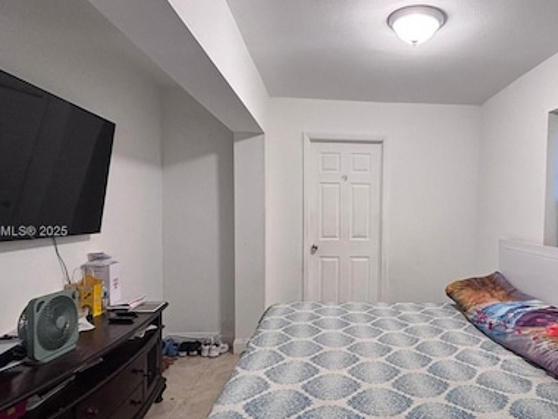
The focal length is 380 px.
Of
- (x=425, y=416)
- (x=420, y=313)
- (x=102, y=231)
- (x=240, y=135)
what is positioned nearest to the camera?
(x=425, y=416)

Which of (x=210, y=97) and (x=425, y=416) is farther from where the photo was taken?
(x=210, y=97)

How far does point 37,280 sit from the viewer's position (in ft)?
7.62

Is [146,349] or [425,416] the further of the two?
[146,349]

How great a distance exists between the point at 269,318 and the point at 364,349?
2.47ft

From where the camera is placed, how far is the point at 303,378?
61.1 inches

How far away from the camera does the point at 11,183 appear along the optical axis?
1970mm

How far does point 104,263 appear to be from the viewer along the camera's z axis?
107 inches

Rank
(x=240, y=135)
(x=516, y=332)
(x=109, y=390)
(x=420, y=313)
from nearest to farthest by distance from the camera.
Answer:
(x=516, y=332) < (x=109, y=390) < (x=420, y=313) < (x=240, y=135)

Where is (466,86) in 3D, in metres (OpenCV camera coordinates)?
(1.66, -1.08, 3.12)

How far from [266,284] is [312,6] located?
239 centimetres

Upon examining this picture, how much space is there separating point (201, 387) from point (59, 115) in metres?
2.02

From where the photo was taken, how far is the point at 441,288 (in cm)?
366

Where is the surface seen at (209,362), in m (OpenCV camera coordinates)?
(-0.57, 1.36, 3.43)

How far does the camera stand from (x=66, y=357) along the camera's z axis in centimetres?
182

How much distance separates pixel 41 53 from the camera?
7.71ft

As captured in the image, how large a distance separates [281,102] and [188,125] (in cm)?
90

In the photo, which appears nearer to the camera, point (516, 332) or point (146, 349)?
point (516, 332)

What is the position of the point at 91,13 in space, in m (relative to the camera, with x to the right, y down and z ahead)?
(-1.04, -1.13, 2.55)

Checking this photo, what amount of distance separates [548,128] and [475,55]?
2.42 ft

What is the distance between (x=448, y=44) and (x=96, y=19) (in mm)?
2193

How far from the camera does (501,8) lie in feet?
6.23

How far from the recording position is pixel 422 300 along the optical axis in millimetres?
3679
